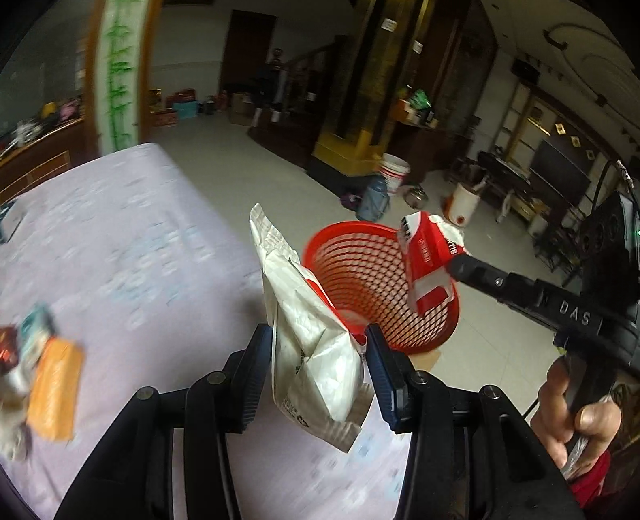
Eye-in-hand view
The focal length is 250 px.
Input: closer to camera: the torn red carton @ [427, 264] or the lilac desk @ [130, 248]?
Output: torn red carton
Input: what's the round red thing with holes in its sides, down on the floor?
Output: It's a red plastic basket, probably used as a waste bin.
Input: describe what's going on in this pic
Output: In a home interior, a gripper holds a crumpled packet by a cloth-covered table and a red basket, while a hand on the right grips a second device holding a red and white packet.
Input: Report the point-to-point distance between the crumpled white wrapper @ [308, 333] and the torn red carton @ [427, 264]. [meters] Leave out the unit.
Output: 0.124
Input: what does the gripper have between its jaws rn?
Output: a crumpled white plastic packet
